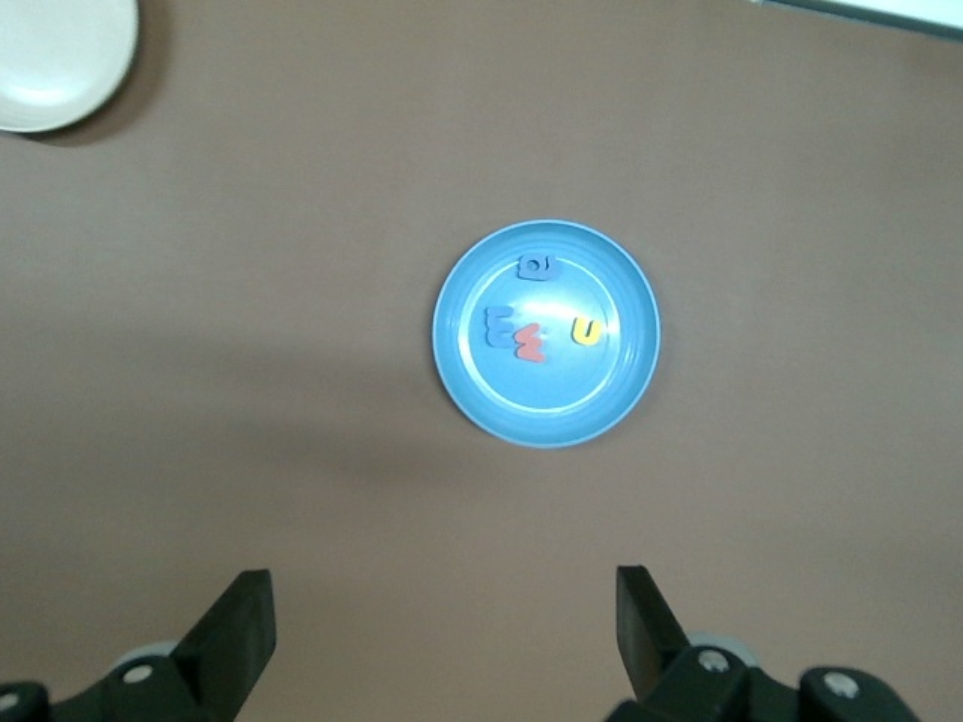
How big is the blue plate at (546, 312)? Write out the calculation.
Real size ~ 19.7 cm
Edges: (546, 220), (546, 447)
Size in the image = 447 - 220 = 227 px
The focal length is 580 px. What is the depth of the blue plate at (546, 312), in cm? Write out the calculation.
Distance from the camera = focal length * real size / size in the image = 580 * 19.7 / 227 = 50.3 cm
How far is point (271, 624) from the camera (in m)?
0.15
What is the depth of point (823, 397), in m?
0.53
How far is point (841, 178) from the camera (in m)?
0.52
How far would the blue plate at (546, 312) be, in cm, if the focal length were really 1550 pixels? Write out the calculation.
Distance from the camera = focal length * real size / size in the image = 1550 * 19.7 / 227 = 134.5 cm
